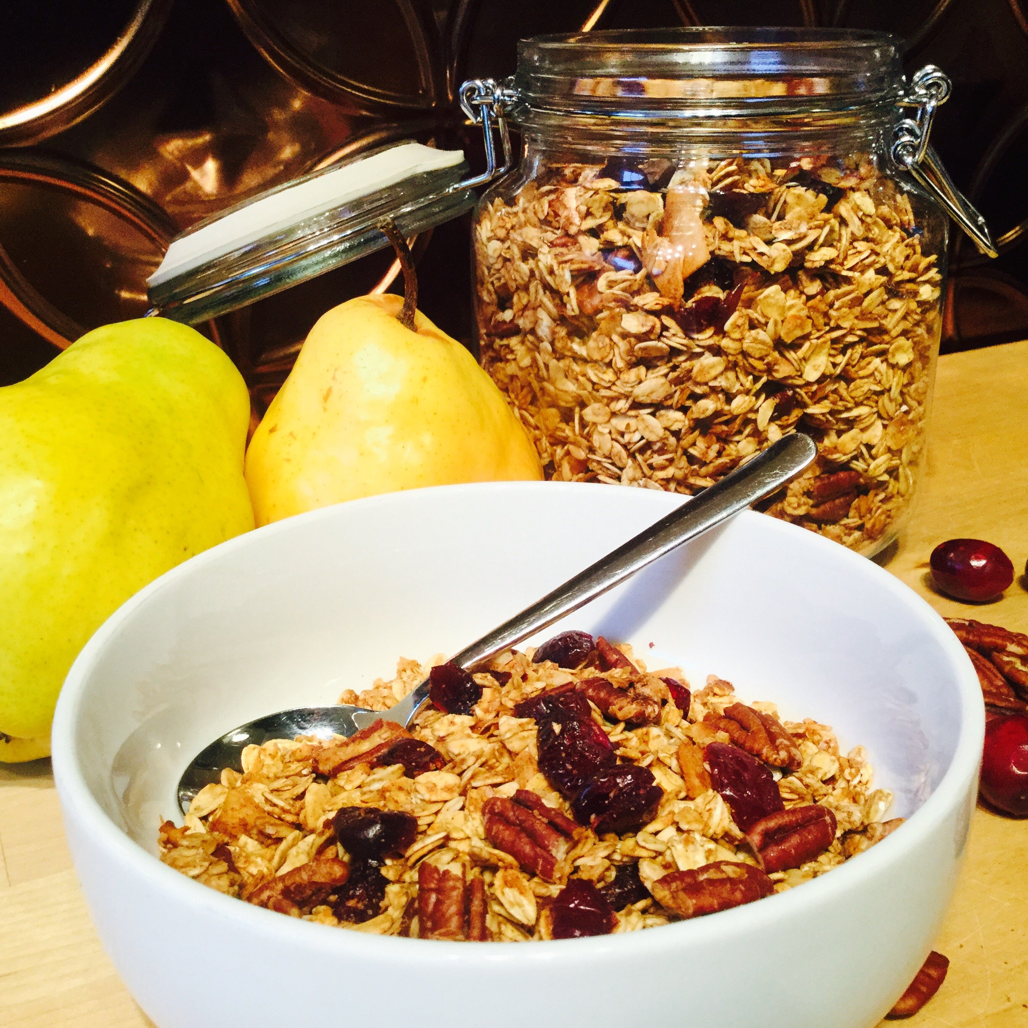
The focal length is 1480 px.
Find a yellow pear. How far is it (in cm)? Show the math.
Location: (381, 416)
Edges: (254, 435), (503, 398)
Apparent size = sqrt((503 - 254)**2 + (435 - 398)**2) = 252 px
Physical size ~ 6.3 cm
Distance = focal length * physical size / apparent size = 1480 * 6.3 / 252 = 37.0 cm
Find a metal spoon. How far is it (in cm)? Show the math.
Location: (528, 619)
Edges: (178, 794), (815, 454)
Apparent size = sqrt((815 - 178)**2 + (794 - 454)**2) = 722 px
Physical size ~ 16.2 cm
Distance = focal length * physical size / apparent size = 1480 * 16.2 / 722 = 33.2 cm
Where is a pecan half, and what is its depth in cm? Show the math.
Location: (710, 888)
Edges: (653, 895), (771, 881)
Apparent size = sqrt((771 - 653)**2 + (895 - 881)**2) = 119 px
Physical size ~ 2.1 cm
Distance = focal length * physical size / apparent size = 1480 * 2.1 / 119 = 26.1 cm
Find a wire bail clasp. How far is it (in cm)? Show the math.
Location: (928, 159)
Edges: (912, 79), (988, 256)
Apparent size = sqrt((988 - 912)**2 + (256 - 79)**2) = 193 px
Physical size ~ 4.8 cm
Distance = focal length * physical size / apparent size = 1480 * 4.8 / 193 = 36.8 cm
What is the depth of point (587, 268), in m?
0.35
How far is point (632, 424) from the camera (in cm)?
36.1
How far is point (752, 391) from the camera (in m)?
0.35
